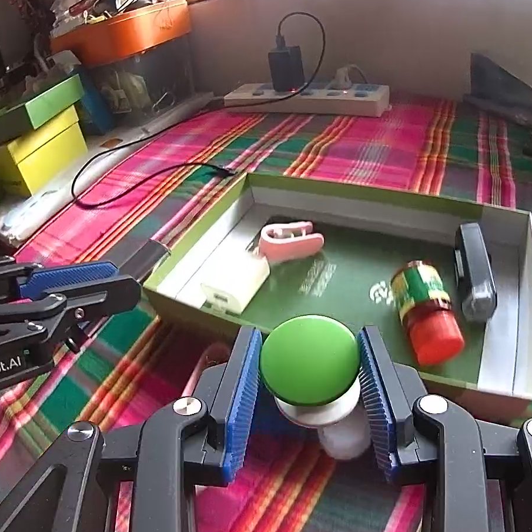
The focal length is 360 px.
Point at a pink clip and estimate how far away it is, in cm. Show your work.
Position in the image: (290, 237)
Edges: (258, 247), (321, 234)
Span in pixels = sqrt((321 - 258)**2 + (247 - 234)**2) = 64 px
True span ~ 4.7 cm
Depth = focal length * true span / span in pixels = 360 * 4.7 / 64 = 26.4 cm
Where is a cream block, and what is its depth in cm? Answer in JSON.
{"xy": [234, 287], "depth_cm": 23.0}
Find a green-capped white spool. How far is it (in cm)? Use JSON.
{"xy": [311, 366], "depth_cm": 11.2}
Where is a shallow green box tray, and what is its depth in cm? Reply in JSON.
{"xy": [508, 381], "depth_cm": 17.6}
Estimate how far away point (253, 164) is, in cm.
39.6
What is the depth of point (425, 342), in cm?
18.1
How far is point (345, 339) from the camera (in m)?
0.116
